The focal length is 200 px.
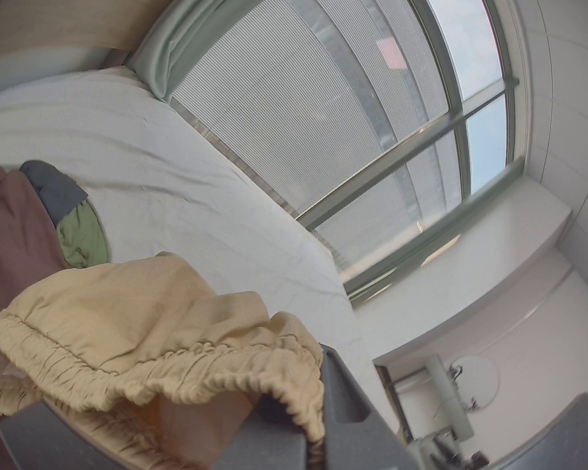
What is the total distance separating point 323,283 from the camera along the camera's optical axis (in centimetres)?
116.3

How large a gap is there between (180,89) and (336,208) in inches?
52.18

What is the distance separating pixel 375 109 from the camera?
1.190 meters

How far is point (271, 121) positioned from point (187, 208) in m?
0.872

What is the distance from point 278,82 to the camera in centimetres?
100.2

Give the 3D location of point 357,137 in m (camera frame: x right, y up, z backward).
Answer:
(0.448, 0.720, -1.311)

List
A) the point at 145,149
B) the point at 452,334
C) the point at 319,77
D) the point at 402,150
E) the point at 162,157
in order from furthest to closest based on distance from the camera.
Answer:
the point at 452,334 → the point at 402,150 → the point at 319,77 → the point at 162,157 → the point at 145,149

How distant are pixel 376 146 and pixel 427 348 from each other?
7.793ft

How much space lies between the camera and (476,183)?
1.675 m

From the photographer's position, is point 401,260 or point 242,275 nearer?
point 242,275

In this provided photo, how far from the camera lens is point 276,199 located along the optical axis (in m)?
1.516

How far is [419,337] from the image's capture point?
1.568 meters

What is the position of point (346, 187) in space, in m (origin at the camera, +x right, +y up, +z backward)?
(0.409, 0.384, -1.514)

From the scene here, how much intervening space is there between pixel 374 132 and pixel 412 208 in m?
0.889

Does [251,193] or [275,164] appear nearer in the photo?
[251,193]

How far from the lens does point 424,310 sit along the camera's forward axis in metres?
1.630

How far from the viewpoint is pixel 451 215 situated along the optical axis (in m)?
1.702

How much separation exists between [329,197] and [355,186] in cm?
22.9

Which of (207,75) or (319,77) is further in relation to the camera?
(319,77)

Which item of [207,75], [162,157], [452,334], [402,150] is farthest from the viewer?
[452,334]

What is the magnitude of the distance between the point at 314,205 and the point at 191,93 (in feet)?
3.893

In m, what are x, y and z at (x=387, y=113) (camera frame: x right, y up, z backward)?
(0.661, 0.897, -1.218)

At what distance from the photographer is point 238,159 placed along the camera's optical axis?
1259 mm
